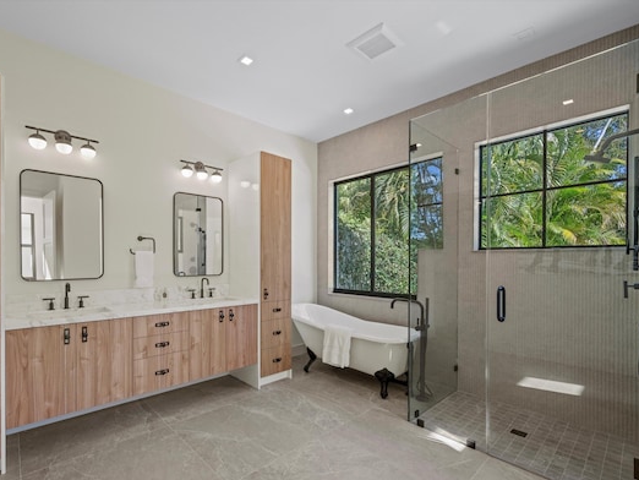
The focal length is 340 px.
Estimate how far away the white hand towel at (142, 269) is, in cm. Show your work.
Opposite edges: (144, 250), (144, 287)
Real size ≈ 37.4 cm
Apparent size = 287 - 250 = 37 px
Depth = focal length · real size / apparent size = 340 · 37.4 / 37 = 343.7 cm
